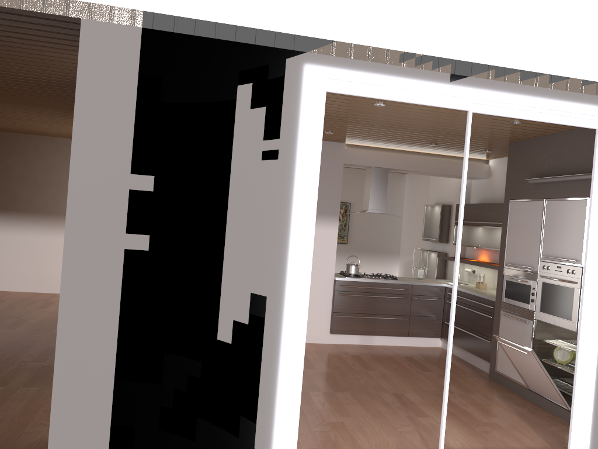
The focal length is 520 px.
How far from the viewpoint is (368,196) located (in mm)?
7132

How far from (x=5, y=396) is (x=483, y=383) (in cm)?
469

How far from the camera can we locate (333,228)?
694cm

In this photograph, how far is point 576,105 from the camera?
12.1ft

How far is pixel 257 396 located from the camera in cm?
329

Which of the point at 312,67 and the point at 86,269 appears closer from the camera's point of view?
the point at 86,269

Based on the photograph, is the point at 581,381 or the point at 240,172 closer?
the point at 240,172

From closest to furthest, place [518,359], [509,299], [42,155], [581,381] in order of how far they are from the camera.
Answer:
1. [581,381]
2. [518,359]
3. [509,299]
4. [42,155]

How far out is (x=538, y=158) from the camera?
539cm

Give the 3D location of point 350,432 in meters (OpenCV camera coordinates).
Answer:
(0.41, 1.63, 4.06)

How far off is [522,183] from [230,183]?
3736 millimetres

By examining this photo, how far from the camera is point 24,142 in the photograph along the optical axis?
885 cm

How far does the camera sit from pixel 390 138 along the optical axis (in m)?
6.30

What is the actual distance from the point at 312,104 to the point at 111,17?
130 centimetres

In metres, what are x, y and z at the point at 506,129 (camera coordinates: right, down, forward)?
(2.08, -0.95, 5.18)

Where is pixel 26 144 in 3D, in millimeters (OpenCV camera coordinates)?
(-4656, -1362, 8852)

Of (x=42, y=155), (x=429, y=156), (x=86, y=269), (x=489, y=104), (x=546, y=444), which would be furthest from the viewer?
(x=42, y=155)

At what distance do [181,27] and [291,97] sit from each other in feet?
2.56

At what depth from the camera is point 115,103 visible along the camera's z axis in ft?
10.1

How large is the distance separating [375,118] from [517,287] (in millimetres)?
2381

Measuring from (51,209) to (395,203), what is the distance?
630 centimetres

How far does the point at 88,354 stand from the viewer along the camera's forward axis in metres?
3.08

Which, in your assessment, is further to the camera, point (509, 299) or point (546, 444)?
point (509, 299)
